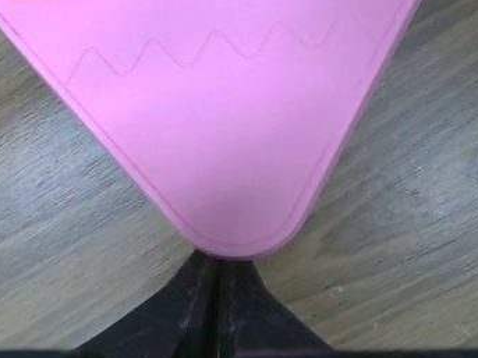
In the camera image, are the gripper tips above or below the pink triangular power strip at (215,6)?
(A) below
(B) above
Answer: A
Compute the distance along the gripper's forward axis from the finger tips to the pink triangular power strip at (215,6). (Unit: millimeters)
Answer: 7 mm
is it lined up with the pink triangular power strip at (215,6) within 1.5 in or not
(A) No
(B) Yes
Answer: A
